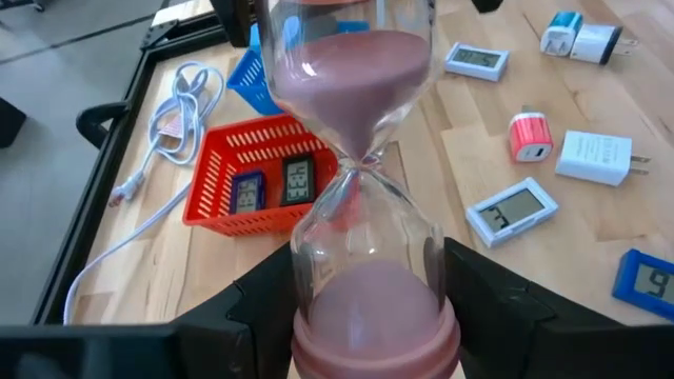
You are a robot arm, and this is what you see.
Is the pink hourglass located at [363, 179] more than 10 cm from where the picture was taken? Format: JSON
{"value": false}

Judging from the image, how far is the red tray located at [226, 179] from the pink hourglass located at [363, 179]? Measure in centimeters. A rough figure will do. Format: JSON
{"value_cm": 32}

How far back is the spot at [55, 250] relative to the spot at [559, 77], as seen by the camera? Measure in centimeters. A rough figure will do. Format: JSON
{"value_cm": 123}

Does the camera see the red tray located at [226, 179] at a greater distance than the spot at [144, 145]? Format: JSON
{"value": false}

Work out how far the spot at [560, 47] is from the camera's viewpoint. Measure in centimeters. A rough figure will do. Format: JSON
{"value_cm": 36}

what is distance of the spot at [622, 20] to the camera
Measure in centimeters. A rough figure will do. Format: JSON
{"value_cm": 37}

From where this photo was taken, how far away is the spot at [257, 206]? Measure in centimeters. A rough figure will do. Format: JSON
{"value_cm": 34}

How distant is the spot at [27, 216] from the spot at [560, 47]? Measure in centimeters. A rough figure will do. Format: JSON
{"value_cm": 233}

